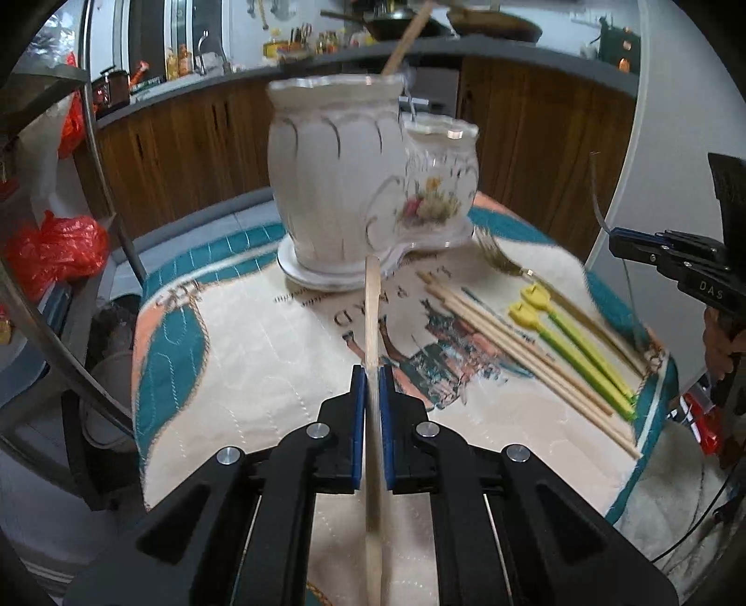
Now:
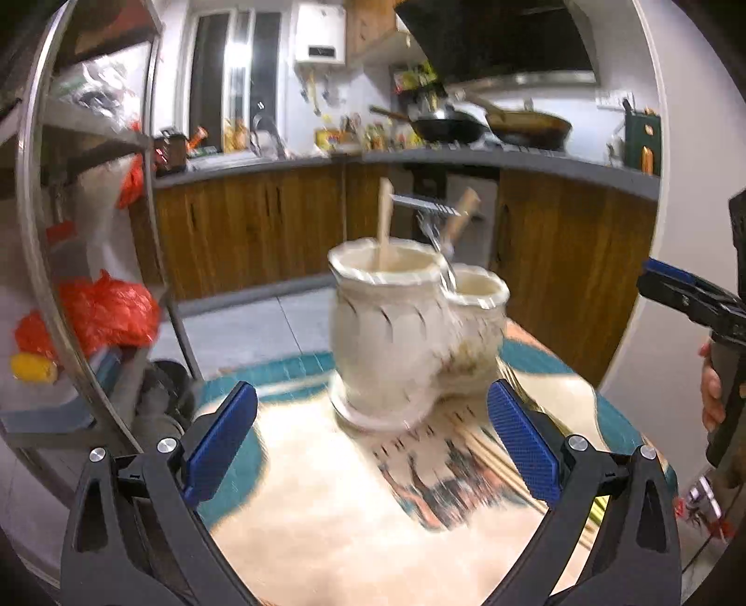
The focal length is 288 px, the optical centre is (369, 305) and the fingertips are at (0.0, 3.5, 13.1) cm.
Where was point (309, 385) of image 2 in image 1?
[256, 256]
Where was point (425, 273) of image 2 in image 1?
[379, 77]
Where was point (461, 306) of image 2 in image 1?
[425, 136]
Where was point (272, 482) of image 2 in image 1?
[215, 370]
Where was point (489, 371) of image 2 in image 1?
[464, 229]
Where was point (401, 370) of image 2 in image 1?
[357, 197]
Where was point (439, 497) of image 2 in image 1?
[422, 368]
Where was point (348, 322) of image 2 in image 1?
[288, 149]
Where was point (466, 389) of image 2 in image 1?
[439, 242]
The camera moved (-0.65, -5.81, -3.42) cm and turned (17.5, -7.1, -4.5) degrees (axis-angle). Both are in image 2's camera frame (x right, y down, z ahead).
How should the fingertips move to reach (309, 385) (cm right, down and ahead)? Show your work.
In image 1: (256, 256)
Lens distortion: too large to triangulate
Estimated depth ≈ 29.1 cm
Right of the camera ≈ -6.3 cm
Down from the camera ≈ 8.5 cm
From the fingertips = (right, down, depth) − fingertips = (-6.3, 8.5, 29.1) − (0.0, 3.5, 13.1) = (-6.3, 5.0, 16.0) cm
If I closed now, would that point be between the fingertips? no
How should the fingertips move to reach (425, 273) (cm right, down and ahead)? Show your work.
In image 1: (379, 77)
Lens distortion: too large to triangulate
Estimated depth ≈ 18.3 cm
Right of the camera = (x − centre x) × depth / focal length = (425 − 369) × 18.3 / 288 = 3.6 cm
Down from the camera = (y − centre y) × depth / focal length = (273 − 305) × 18.3 / 288 = -2.0 cm
From the fingertips = (right, down, depth) − fingertips = (3.6, -2.0, 18.3) − (0.0, 3.5, 13.1) = (3.6, -5.5, 5.2) cm
If I closed now, would that point be between the fingertips? no
